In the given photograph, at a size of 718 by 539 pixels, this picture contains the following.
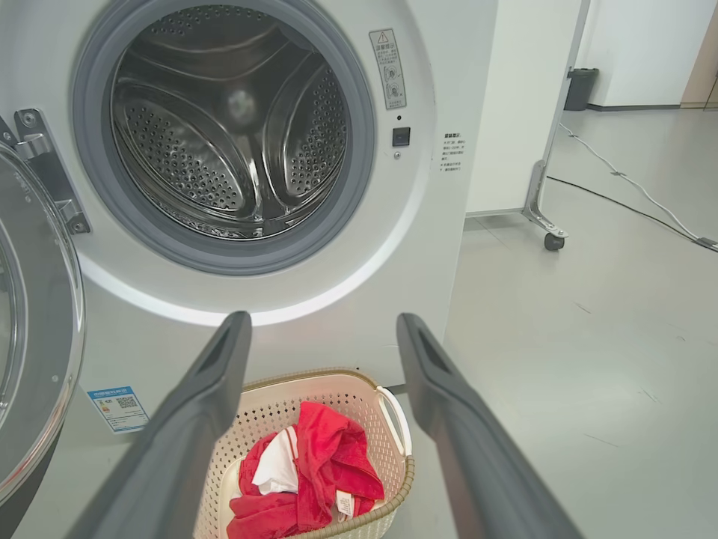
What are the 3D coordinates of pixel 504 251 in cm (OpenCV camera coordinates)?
(44.5, -5.1, 115.3)

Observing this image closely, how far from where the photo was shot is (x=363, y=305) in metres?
0.54

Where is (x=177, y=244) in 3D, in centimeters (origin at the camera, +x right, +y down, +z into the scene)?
(-22.7, -3.1, 44.4)

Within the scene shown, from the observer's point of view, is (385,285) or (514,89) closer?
(385,285)

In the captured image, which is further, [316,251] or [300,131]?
[300,131]

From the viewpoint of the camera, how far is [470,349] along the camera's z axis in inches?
30.91

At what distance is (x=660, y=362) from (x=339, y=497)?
0.71 metres

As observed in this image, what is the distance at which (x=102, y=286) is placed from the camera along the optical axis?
0.42 meters

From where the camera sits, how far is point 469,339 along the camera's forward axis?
0.81 metres

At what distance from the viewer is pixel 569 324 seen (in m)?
0.86

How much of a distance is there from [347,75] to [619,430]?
69.9cm

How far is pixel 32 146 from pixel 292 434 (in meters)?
0.47

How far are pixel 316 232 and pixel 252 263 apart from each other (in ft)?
0.31

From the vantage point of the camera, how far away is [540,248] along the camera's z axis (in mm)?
1166

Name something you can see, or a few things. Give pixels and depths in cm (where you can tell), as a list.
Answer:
- dark bin [579, 88]
- basket [398, 480]: 44.0 cm
- clothes [330, 465]: 47.8 cm

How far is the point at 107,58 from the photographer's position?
33.1 cm

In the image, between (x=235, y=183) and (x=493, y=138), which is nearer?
(x=235, y=183)

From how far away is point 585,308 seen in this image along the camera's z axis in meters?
0.91
